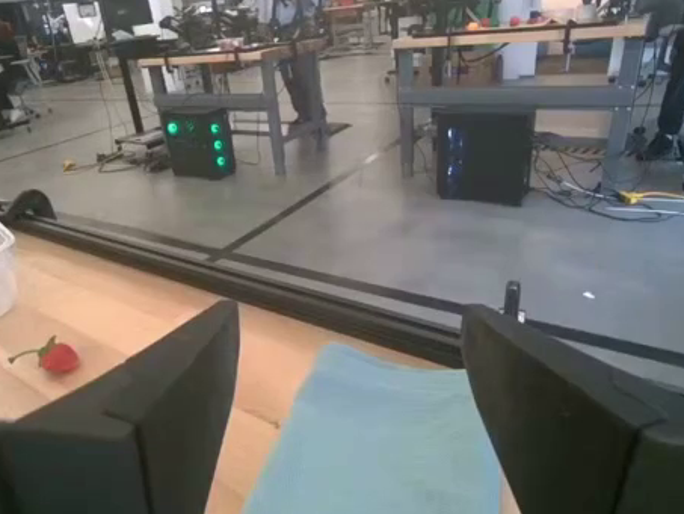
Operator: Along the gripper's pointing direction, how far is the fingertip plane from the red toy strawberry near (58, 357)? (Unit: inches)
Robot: 8.7in
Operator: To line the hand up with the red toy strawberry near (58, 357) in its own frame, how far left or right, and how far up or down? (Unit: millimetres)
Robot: Left by 200mm; down by 150mm
